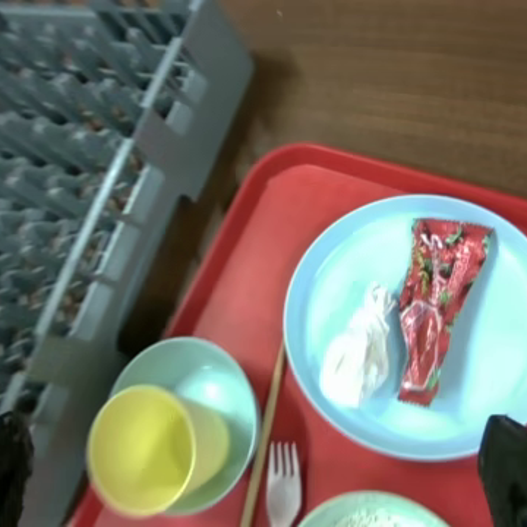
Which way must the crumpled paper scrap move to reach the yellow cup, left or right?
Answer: left
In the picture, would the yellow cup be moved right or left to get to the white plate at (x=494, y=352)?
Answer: right
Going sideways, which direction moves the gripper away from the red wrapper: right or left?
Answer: left
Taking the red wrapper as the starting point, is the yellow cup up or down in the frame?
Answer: down
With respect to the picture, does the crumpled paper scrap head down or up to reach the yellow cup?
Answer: down
